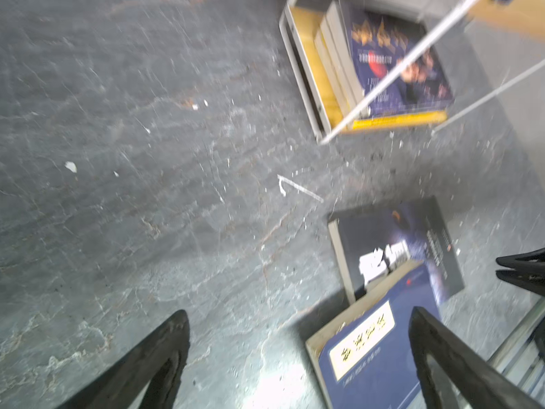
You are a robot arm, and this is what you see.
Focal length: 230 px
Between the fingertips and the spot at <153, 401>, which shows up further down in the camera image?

the spot at <153, 401>

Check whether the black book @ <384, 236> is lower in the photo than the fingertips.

no

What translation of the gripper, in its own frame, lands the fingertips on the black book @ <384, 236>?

11.4 cm right; 9.8 cm down; 19.2 cm forward

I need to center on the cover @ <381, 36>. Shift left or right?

right

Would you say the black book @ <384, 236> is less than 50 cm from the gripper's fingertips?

yes

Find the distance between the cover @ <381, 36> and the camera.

roughly 32.1 cm

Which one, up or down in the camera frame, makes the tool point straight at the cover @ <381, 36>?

up

